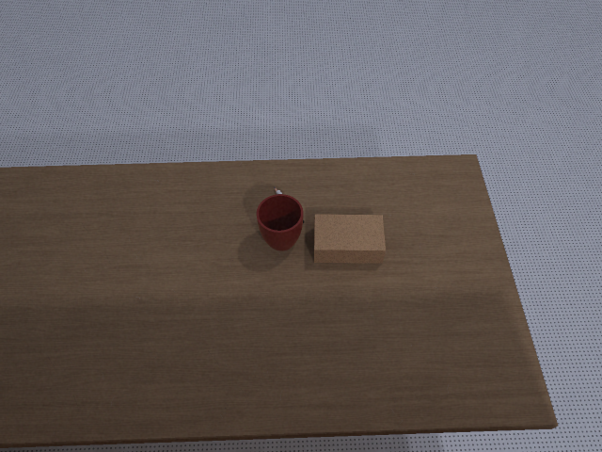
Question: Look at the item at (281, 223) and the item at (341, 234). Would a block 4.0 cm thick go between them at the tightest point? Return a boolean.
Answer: false

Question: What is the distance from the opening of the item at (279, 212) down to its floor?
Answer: 9.2 cm

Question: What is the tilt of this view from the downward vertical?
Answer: 34°

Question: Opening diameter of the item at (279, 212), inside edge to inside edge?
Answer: 8.6 cm

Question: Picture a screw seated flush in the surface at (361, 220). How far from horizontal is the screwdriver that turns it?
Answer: 90°

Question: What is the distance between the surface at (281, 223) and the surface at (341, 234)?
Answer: 14.4 cm

